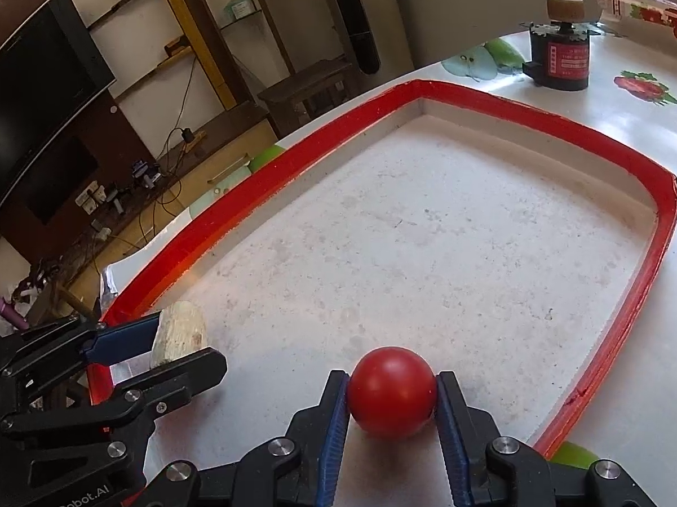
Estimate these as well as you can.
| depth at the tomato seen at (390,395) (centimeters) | 10.2 |
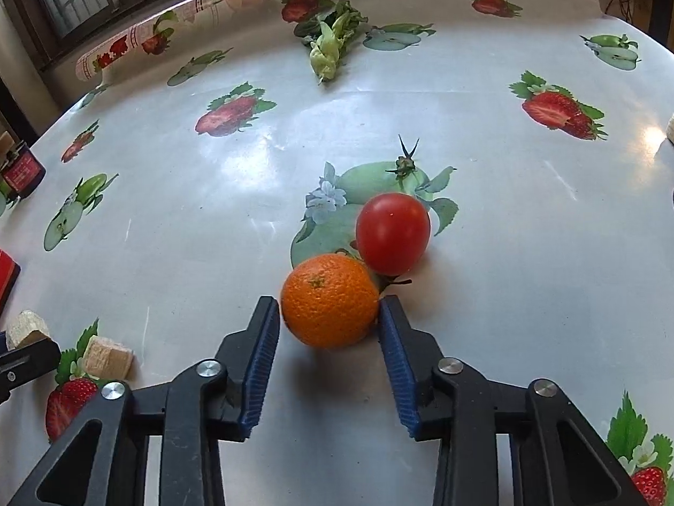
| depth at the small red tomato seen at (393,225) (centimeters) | 12.5 |
